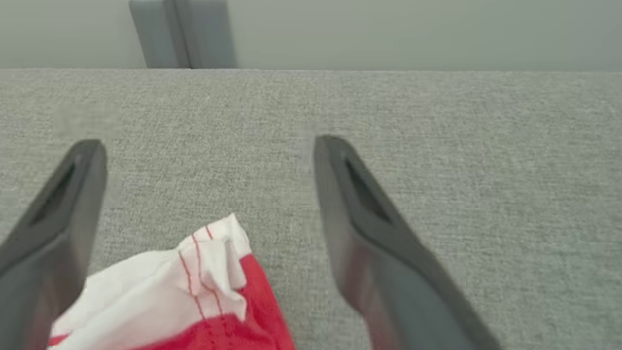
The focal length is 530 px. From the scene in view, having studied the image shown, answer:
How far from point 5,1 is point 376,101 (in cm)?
50.4

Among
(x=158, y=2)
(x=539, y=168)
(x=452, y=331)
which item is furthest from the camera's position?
(x=158, y=2)

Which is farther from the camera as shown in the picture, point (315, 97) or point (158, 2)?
point (158, 2)

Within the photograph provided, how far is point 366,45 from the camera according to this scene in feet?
1.83

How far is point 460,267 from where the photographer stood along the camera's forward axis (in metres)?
0.18

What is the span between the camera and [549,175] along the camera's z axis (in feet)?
0.67

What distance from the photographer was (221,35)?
1.813 feet

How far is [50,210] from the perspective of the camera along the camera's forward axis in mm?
82

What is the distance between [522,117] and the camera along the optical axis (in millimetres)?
225

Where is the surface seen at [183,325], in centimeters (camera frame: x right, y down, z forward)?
(-3.6, 4.3, 15.2)

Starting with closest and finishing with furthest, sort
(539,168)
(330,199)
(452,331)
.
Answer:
(452,331), (330,199), (539,168)

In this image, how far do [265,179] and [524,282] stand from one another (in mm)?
87

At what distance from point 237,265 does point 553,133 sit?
0.13 metres

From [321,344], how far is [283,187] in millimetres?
59

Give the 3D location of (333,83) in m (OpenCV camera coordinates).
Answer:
(0.010, -0.041, 0.243)

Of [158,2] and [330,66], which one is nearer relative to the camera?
[158,2]

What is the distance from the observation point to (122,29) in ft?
1.84

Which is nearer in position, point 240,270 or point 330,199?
point 330,199

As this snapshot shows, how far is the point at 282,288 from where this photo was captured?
174mm

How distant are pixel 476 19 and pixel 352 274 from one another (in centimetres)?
48.5

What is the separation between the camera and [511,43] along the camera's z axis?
0.54m

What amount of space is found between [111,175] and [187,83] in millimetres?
64

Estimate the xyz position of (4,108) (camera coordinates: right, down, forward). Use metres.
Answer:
(-0.150, -0.031, 0.237)
